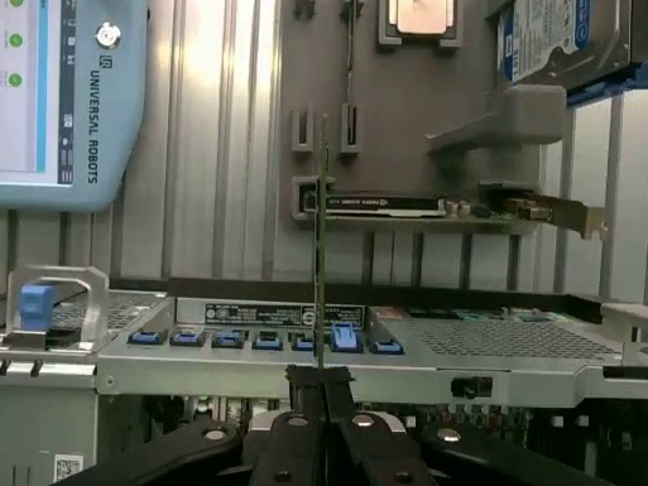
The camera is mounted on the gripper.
I'm trying to tell which is farther from the camera, the spot at (442, 160) or the spot at (216, 453). spot at (442, 160)
What distance separates the spot at (211, 72) from the camera (cm)? No need to be exact. Number only. 38
Distance of the spot at (22, 383) from the lens (cm)? No need to be exact. Number only. 22
How far is the spot at (411, 292) from where the picture was taken (cm)? No need to be exact. Number only. 39
Please tell me the depth of the spot at (590, 48) as seen from the camera. (in cm) No need to be exact. Number only. 28
Is the spot at (444, 237) more than 75 cm from where the picture was taken? Reply YES or NO. NO
